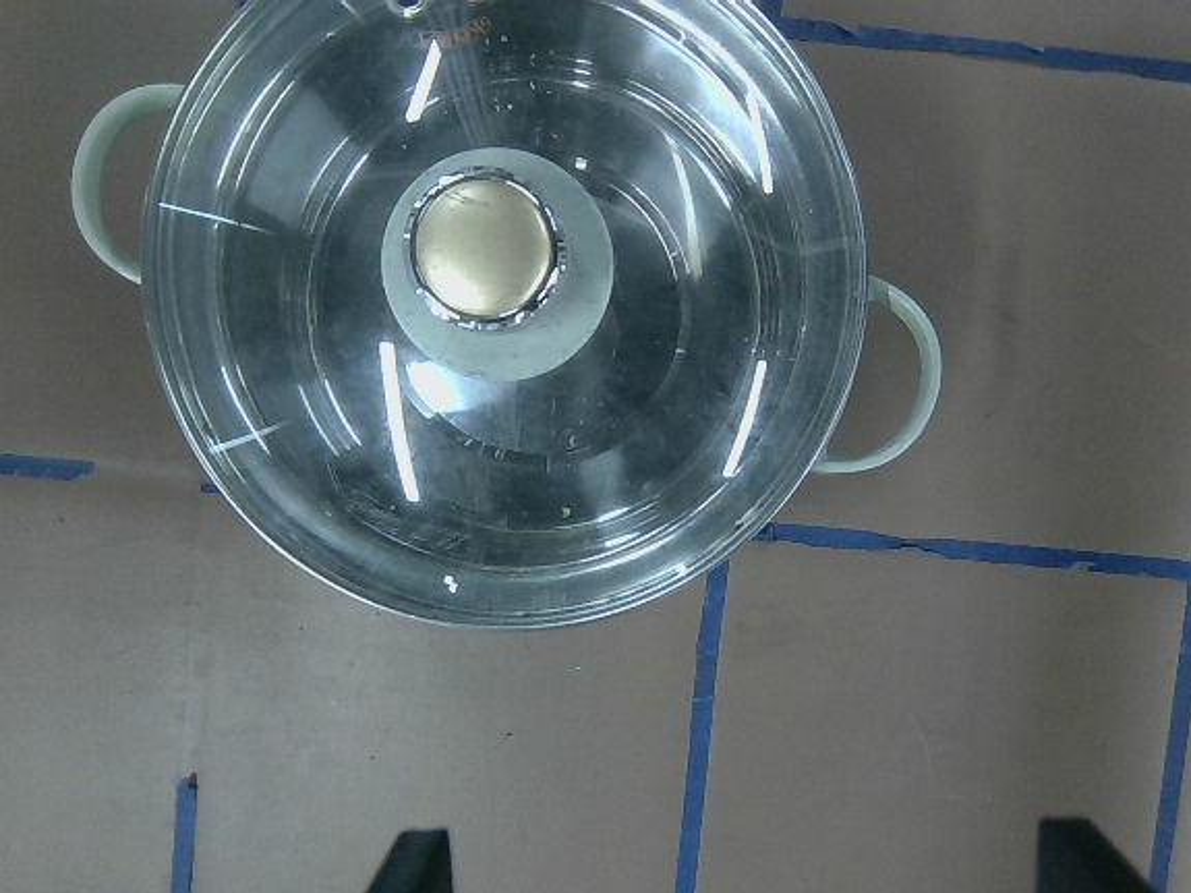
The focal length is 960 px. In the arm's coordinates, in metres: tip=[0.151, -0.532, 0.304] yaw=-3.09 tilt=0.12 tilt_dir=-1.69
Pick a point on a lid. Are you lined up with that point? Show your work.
Lid: pixel (624, 415)
Going straight down, the gripper lands at: (682, 618)
Error right in the image ~ -0.024 m
Error up in the image ~ 0.094 m
Image right, in the arm's axes = (cos(yaw), sin(yaw)) = (cos(-3.09), sin(-3.09)) = (-0.999, -0.052)
Image up, in the arm's axes = (-sin(yaw), cos(yaw)) = (0.052, -0.999)
Move = error right * image right + error up * image up = -0.024 * (-0.999, -0.052) + 0.094 * (0.052, -0.999) = (0.029, -0.093) m
New position = tip + move = (0.151, -0.532) + (0.029, -0.093) = (0.180, -0.625) m
Distance to move = sqrt(0.029**2 + (-0.093)**2) = 0.097 m
Lined up (within 0.02 m)? 0.097 >= 0.02, so no
